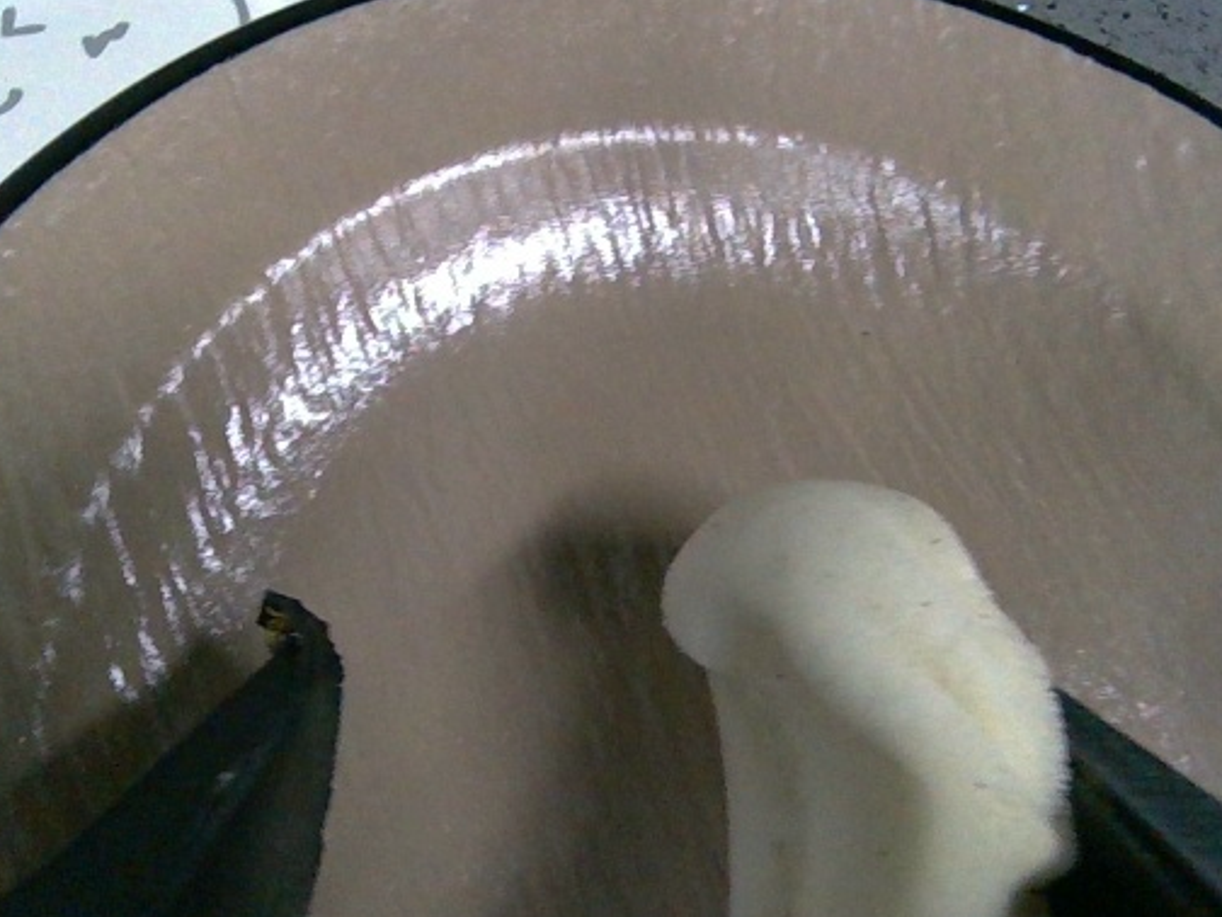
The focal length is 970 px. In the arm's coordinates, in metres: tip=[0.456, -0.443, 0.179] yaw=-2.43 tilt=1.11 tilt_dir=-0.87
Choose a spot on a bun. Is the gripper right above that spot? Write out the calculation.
Bun: pixel (874, 760)
Going straight down, the gripper lands at: (615, 708)
Gap right in the picture ≈ 0.017 m
Gap up in the picture ≈ -0.017 m
Picture right, in the arm's axes = (cos(yaw), sin(yaw)) = (cos(-2.43), sin(-2.43)) = (-0.757, -0.653)
Picture up, in the arm's axes = (-sin(yaw), cos(yaw)) = (0.653, -0.757)
Move = gap right × picture right + gap up × picture up = 0.017 × (-0.757, -0.653) + (-0.017) × (0.653, -0.757) = (-0.024, 0.002) m
New position = tip + move = (0.456, -0.443) + (-0.024, 0.002) = (0.432, -0.441) m
Length of the move = √((-0.024)² + 0.002²) = 0.024 m
Lined up (within 0.02 m)? 0.024 ≥ 0.02, so no
